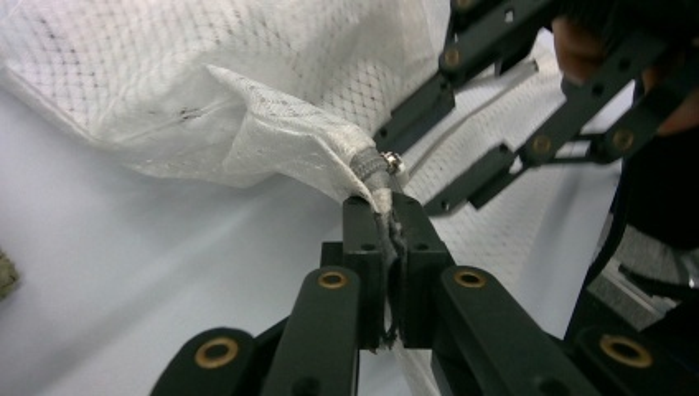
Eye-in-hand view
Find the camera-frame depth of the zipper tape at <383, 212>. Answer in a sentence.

Relative to the camera, the zipper tape at <383, 212> sits at a depth of 9.8 cm.

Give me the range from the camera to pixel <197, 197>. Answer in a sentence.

Relative to the camera, pixel <197, 197> sits at a depth of 18.2 cm.

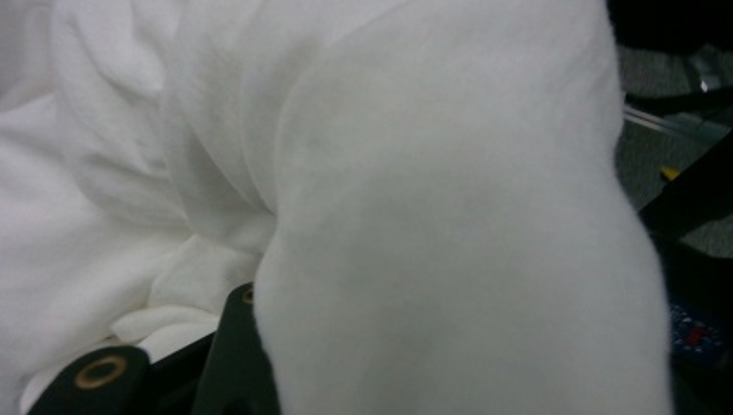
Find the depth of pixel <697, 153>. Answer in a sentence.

Relative to the camera, pixel <697, 153> sits at a depth of 117.8 cm.

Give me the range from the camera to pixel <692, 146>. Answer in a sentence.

Relative to the camera, pixel <692, 146> sits at a depth of 118.3 cm.

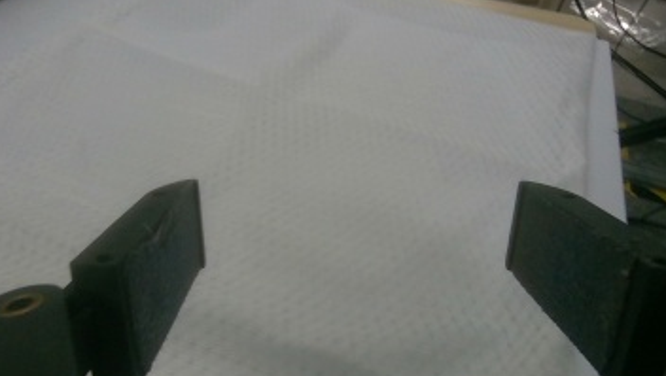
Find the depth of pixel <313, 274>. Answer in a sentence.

Relative to the camera, pixel <313, 274> sits at a depth of 19.3 cm.

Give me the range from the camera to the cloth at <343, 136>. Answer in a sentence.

Relative to the camera, the cloth at <343, 136> sits at a depth of 25.5 cm.

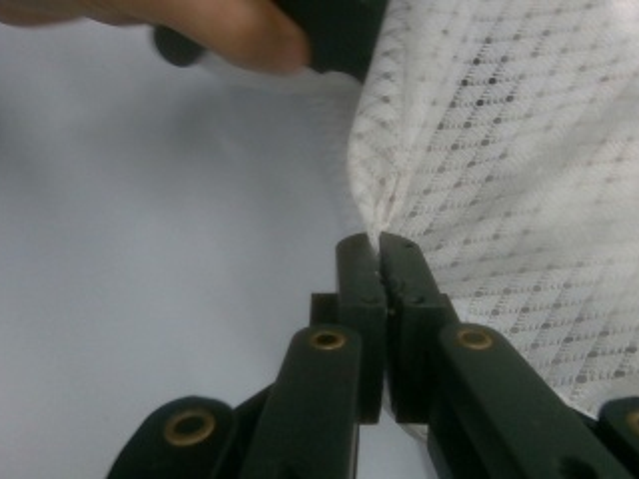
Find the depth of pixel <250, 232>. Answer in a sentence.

Relative to the camera, pixel <250, 232> sits at a depth of 21.1 cm.

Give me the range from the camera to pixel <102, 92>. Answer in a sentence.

Relative to the camera, pixel <102, 92> sits at a depth of 23.0 cm.

